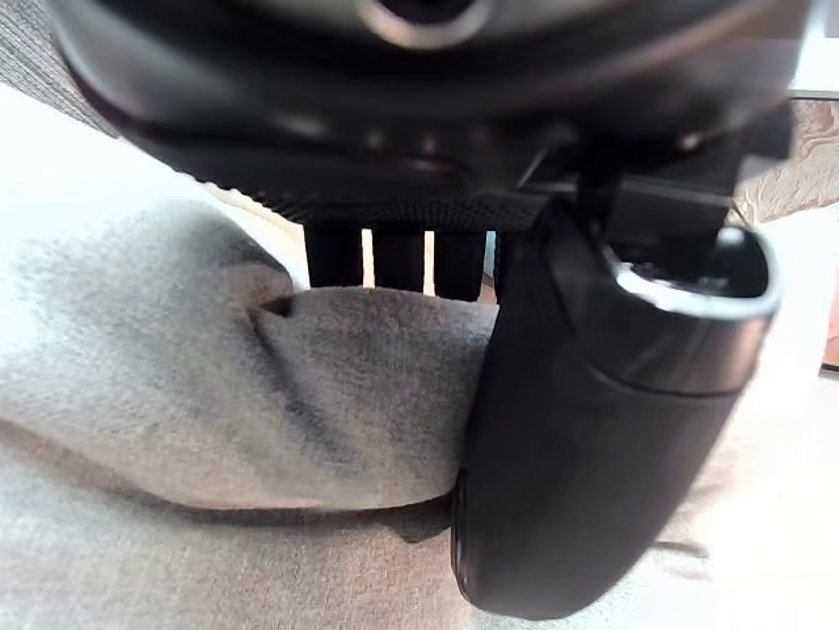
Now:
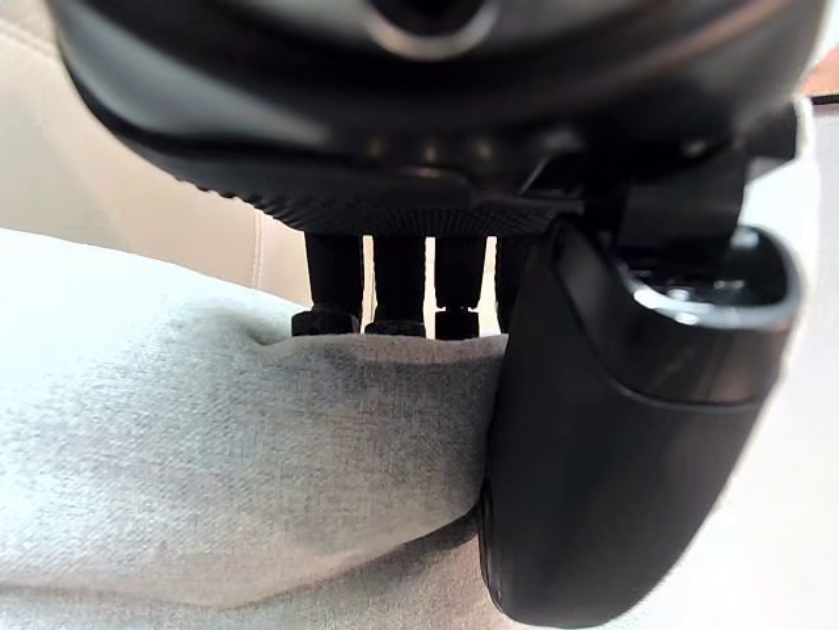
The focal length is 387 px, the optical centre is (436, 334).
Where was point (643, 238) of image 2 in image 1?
on the gripper
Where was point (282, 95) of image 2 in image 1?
on the gripper
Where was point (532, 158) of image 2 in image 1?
on the gripper
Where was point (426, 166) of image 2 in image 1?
on the gripper
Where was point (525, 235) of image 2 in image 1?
on the gripper
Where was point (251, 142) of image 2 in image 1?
on the gripper
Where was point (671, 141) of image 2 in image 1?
on the gripper
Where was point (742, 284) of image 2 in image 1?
on the gripper
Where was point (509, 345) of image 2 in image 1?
on the gripper
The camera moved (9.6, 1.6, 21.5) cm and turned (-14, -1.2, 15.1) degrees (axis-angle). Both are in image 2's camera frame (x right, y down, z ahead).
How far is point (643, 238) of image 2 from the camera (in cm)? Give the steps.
Same point in image 1: it moves with the camera, so can't triangulate
Depth ~ 4.9 cm
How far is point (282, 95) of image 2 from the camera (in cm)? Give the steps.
Same point in image 1: it moves with the camera, so can't triangulate
Depth ~ 4.6 cm
